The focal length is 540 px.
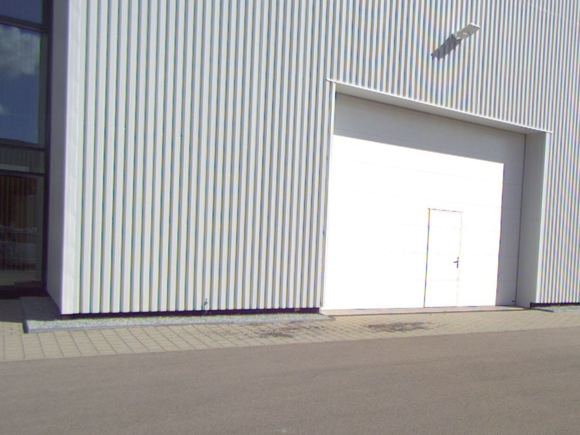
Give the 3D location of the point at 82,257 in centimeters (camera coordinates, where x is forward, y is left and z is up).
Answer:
(856, 318, -61)

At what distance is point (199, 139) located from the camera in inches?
372

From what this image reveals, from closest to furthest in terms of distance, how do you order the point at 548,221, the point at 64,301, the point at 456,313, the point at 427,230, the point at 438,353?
the point at 438,353 → the point at 64,301 → the point at 456,313 → the point at 427,230 → the point at 548,221

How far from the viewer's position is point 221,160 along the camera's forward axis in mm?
9595

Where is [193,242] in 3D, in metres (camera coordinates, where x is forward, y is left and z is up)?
(9.36, 1.64, -0.42)

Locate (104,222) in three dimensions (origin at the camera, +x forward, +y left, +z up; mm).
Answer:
(8696, 2887, -95)

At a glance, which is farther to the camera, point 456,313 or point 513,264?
point 513,264

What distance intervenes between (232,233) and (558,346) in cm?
578

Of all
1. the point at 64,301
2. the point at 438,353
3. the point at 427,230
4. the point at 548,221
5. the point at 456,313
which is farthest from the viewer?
the point at 548,221

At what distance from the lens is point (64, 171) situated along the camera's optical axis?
8.45m

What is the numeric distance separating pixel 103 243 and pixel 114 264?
36 cm

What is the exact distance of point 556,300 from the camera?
14026 millimetres

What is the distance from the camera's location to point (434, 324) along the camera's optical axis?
9651mm

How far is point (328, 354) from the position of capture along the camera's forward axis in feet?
23.2

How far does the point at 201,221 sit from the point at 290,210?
171cm

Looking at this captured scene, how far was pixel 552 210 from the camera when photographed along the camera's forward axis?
45.0 ft

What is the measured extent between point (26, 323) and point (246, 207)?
3878 mm

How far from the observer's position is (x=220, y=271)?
9.55m

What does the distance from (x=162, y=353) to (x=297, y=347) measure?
1.85 metres

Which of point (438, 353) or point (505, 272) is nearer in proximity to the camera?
point (438, 353)

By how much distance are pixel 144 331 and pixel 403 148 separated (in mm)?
7106

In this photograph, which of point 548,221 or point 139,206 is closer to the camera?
point 139,206

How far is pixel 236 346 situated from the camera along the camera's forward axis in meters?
7.26
